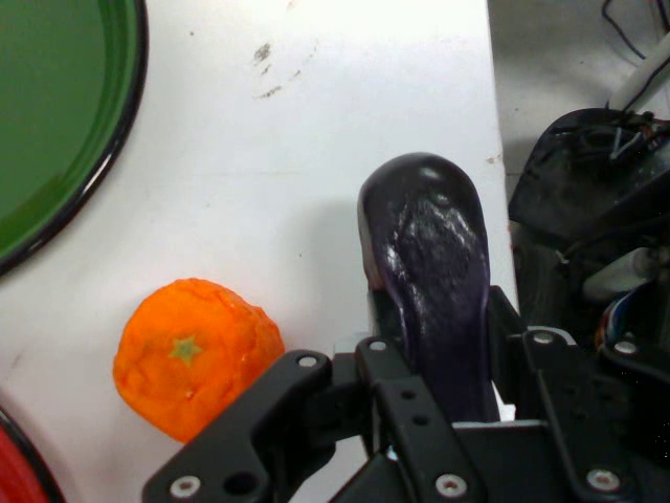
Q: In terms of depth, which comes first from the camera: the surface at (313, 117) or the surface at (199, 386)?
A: The surface at (199, 386).
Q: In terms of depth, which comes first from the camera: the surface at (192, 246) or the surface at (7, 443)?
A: The surface at (7, 443).
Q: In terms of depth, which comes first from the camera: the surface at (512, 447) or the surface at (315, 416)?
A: The surface at (512, 447).
